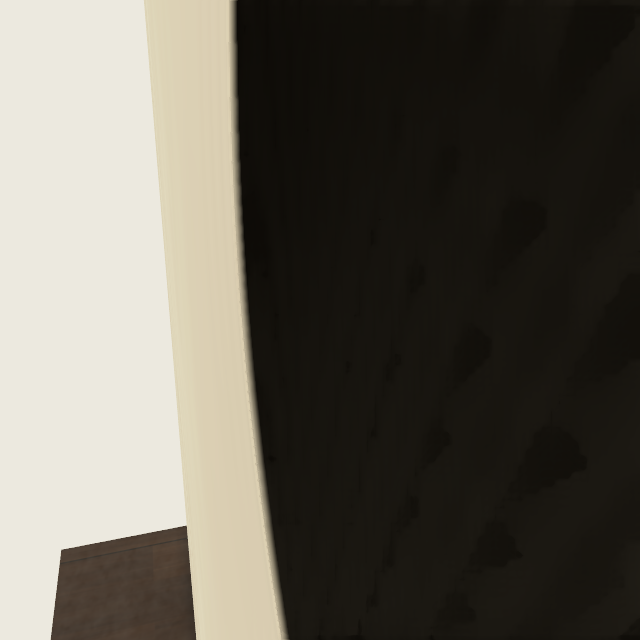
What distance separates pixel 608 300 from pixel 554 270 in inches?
0.61

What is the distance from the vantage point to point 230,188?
0.065ft

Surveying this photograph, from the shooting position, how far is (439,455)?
0.546ft

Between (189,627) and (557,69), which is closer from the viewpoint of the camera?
(557,69)

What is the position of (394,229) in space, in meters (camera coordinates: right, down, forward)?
(0.028, -0.034, 0.185)

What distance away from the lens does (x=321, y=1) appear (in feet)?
0.790

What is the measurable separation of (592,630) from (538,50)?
128 millimetres

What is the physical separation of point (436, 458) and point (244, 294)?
1.353 ft

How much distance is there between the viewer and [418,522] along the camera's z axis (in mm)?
185

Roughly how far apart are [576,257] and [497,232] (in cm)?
2.7

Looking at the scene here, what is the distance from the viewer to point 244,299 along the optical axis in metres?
0.557

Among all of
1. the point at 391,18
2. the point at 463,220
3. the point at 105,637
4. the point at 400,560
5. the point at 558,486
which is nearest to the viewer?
the point at 558,486

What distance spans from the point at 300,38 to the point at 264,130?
11.4 centimetres

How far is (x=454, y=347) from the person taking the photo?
152 millimetres

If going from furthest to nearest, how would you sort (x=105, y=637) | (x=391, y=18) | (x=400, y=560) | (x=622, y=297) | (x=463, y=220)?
(x=105, y=637), (x=400, y=560), (x=391, y=18), (x=463, y=220), (x=622, y=297)

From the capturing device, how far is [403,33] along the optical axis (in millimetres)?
167

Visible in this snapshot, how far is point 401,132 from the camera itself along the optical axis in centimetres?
17.4

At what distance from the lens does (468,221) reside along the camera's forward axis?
14.0 cm

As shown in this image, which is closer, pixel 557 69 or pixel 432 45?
pixel 557 69

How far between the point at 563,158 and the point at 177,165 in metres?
0.082

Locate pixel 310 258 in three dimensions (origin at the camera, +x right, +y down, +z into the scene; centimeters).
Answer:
(-0.6, -3.6, 29.4)

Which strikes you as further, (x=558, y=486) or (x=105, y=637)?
(x=105, y=637)

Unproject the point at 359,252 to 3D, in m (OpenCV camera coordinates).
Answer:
(0.017, -0.030, 0.220)
